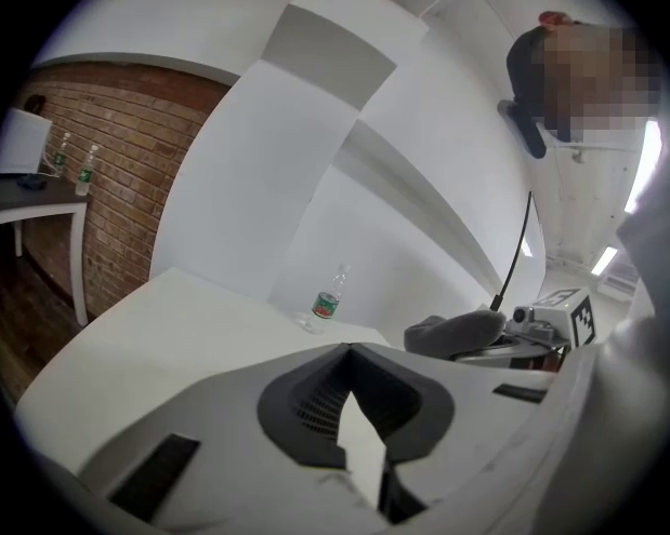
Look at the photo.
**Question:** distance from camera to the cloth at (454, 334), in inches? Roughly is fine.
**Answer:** About 4 in.

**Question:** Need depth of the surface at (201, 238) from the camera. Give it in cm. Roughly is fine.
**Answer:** The surface at (201, 238) sits about 39 cm away.

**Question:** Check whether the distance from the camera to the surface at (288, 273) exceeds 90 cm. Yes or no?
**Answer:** no

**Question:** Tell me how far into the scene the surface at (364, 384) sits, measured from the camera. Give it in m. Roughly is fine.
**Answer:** Somewhere near 0.09 m.

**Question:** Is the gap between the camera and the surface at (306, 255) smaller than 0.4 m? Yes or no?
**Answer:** no

